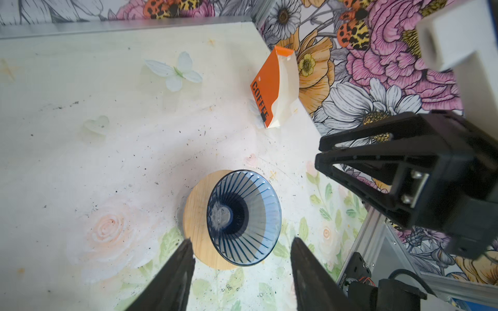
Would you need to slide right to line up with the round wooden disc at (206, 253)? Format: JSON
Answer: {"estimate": false}
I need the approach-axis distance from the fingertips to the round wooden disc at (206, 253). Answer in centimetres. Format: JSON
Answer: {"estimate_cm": 7.7}
